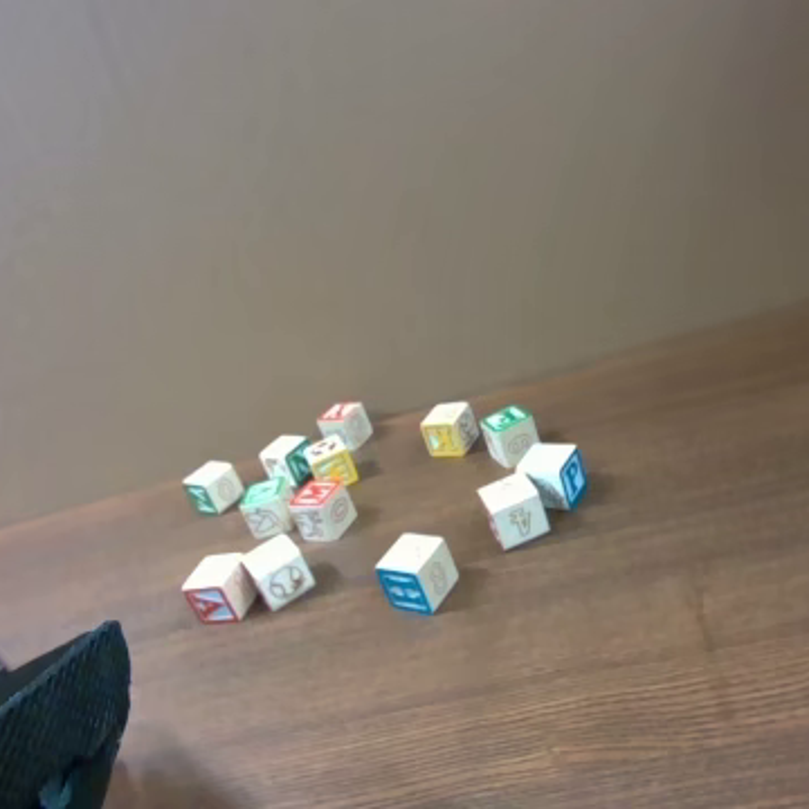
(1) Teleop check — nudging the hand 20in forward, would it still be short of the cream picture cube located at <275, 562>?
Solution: No.
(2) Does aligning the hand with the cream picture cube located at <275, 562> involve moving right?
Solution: No.
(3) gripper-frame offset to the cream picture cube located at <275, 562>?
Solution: Left by 4.9in; down by 7.8in; forward by 11.2in.
